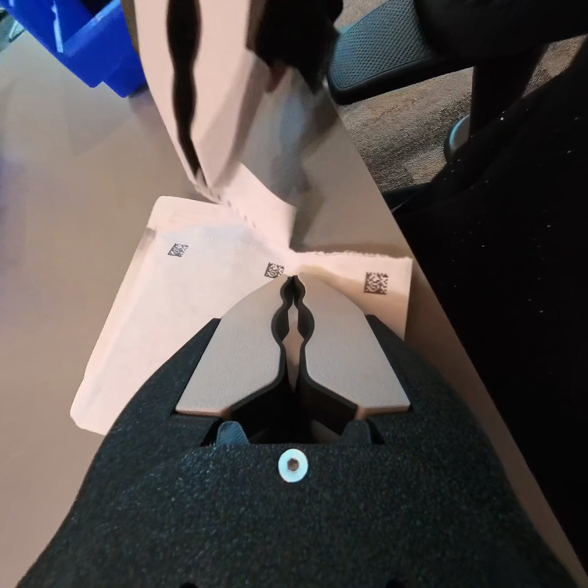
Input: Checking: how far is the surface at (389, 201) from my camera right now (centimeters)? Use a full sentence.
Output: The estimated depth of the surface at (389, 201) from the camera is 32.2 cm.
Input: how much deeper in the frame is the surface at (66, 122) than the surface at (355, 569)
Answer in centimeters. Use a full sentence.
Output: Along the optical axis, the surface at (66, 122) is offset behind the surface at (355, 569) by 23.6 cm.
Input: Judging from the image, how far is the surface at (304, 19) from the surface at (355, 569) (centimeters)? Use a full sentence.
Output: The straight-line distance between the surface at (304, 19) and the surface at (355, 569) is 16.2 cm.
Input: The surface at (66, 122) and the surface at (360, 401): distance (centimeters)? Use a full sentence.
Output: The surface at (66, 122) and the surface at (360, 401) are 40.5 cm apart.
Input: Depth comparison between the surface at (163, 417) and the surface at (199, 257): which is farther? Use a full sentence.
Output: Comparing the surface at (199, 257) and the surface at (163, 417), the more distant object is the surface at (199, 257).
